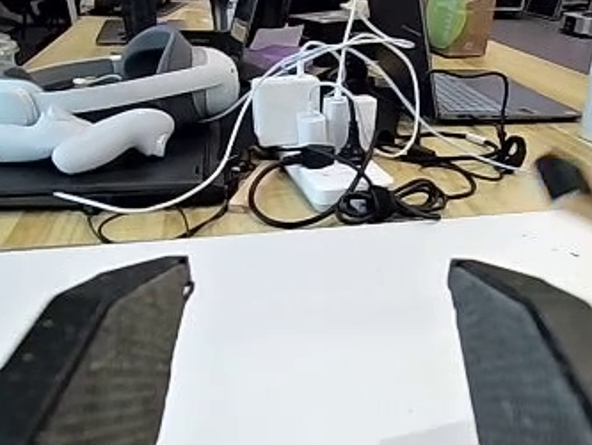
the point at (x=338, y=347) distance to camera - 352 millimeters
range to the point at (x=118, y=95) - 602 millimeters
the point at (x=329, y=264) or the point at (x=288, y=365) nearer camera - the point at (x=288, y=365)
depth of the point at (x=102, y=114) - 605 millimeters
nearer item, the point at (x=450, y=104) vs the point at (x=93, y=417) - the point at (x=93, y=417)
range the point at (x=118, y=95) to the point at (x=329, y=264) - 318 millimeters
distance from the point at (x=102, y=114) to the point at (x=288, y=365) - 395 millimeters
